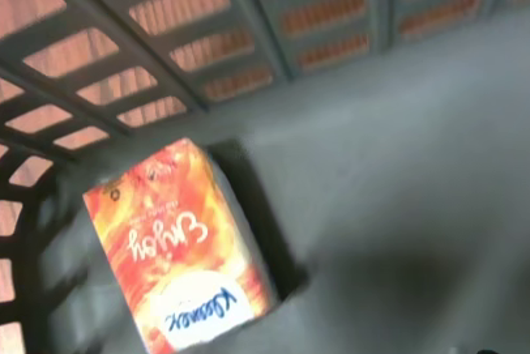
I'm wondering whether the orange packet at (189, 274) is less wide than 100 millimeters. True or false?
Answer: true
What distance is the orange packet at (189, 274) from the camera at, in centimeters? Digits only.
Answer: 15.4
